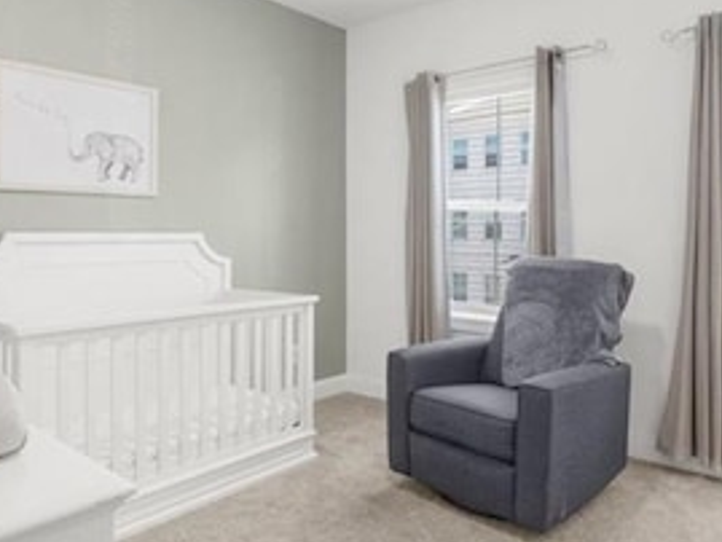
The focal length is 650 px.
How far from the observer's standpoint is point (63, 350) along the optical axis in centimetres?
234

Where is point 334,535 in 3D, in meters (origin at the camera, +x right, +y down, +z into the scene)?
(-0.09, 0.95, 2.42)

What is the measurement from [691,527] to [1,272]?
9.68ft

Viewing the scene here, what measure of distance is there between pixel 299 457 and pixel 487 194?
182cm

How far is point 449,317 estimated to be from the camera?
3860 millimetres

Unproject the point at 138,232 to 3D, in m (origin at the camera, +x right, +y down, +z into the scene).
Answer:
(-1.12, -0.21, 3.34)

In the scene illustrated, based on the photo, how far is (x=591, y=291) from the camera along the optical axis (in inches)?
111

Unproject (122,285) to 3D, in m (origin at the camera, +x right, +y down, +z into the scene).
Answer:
(-1.16, 0.06, 3.25)

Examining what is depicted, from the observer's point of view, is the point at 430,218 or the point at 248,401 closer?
the point at 248,401

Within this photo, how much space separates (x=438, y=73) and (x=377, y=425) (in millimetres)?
2084

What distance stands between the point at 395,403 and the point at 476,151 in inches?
68.3

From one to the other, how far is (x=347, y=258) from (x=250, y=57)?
1.47 m

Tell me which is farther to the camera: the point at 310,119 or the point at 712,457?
the point at 310,119

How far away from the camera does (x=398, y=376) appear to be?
2.79 metres

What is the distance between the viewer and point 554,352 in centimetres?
280

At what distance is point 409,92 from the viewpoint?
3.89 meters

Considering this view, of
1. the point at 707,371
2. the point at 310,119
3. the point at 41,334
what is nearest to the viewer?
the point at 41,334

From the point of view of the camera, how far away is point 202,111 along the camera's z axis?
11.8 feet

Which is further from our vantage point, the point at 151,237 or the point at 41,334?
the point at 151,237

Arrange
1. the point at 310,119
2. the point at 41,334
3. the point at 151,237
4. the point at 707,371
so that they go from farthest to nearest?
the point at 310,119 → the point at 151,237 → the point at 707,371 → the point at 41,334

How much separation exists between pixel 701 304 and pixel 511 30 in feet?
5.86

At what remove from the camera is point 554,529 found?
2422 mm

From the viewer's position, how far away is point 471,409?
251cm
